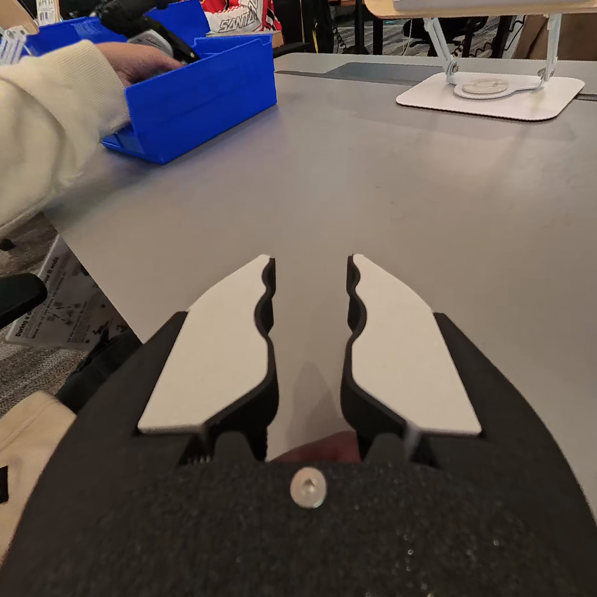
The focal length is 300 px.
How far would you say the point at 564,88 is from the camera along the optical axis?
1.257 feet

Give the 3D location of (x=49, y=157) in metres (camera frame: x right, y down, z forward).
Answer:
(-0.285, -0.163, 0.349)

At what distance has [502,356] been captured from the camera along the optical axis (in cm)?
17.5

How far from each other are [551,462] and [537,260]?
215 millimetres

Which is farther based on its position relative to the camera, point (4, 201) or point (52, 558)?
point (4, 201)

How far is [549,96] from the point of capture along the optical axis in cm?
37.6

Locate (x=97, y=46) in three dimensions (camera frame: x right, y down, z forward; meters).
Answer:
(-0.244, -0.309, 0.360)

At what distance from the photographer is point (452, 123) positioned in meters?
0.382

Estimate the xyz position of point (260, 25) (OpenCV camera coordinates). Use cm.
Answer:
(-14.2, -104.2, 108.1)

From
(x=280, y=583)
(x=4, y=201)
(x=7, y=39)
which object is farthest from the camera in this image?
(x=7, y=39)

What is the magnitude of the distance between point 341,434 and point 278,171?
31.7 cm

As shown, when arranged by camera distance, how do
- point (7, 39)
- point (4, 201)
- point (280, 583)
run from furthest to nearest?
point (7, 39) → point (4, 201) → point (280, 583)

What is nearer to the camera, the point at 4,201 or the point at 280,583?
the point at 280,583

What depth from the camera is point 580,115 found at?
1.110 ft

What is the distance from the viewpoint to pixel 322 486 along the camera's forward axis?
2.05 inches

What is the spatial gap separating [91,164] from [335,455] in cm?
57.3

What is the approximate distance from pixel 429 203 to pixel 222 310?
10.13 inches

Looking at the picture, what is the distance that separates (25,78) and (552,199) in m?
0.542

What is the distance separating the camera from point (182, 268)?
280 millimetres

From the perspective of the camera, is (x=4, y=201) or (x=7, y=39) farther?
(x=7, y=39)

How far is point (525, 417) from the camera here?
0.209 ft

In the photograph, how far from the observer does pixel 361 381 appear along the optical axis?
0.072m

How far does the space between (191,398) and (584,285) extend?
10.00 inches
